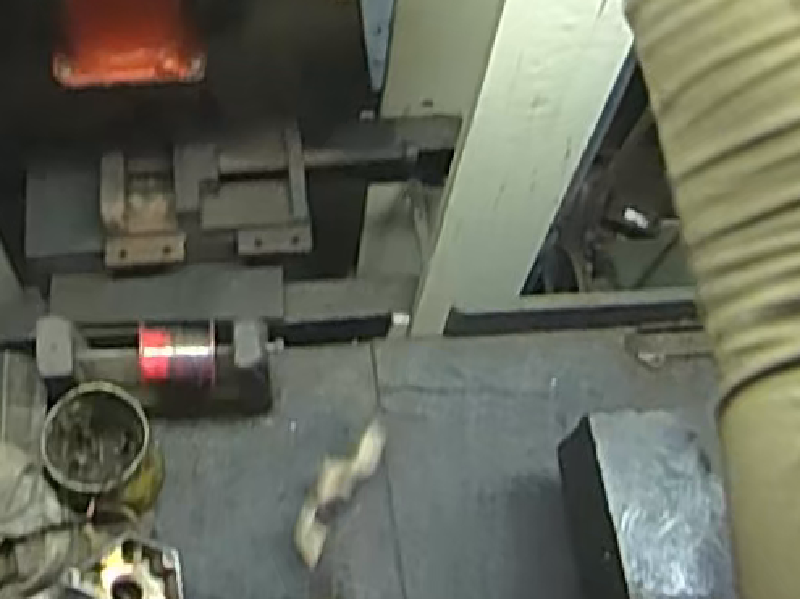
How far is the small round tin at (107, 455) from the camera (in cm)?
76.2
